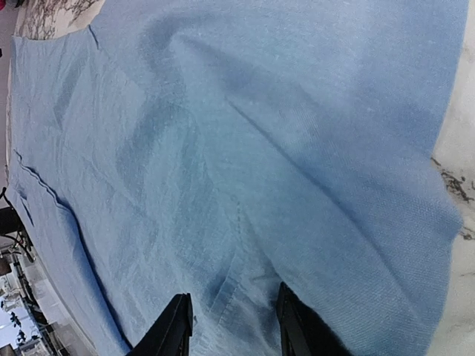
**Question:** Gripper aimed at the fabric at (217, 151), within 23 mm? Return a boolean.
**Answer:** False

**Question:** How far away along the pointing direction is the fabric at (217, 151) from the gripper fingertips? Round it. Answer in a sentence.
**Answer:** The axial distance from the jaws to the fabric at (217, 151) is 0.03 m.

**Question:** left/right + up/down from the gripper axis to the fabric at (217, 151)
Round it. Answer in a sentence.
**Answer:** It's 0.01 m to the left and 0.05 m up in the gripper's frame.

